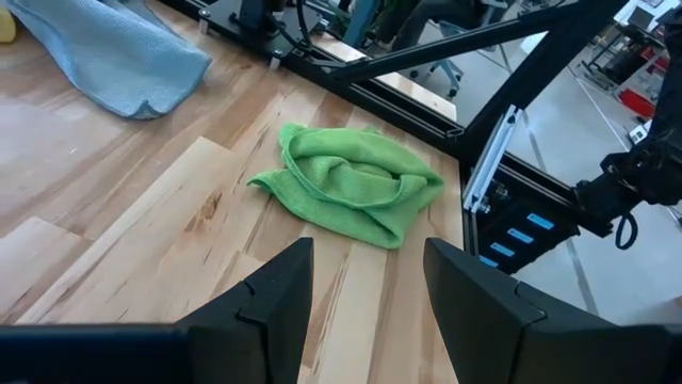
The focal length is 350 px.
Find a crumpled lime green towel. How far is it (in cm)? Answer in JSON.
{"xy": [353, 182], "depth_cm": 34.7}
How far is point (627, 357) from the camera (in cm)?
4.1
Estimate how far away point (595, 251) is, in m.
2.286
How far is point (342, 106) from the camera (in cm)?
50.0
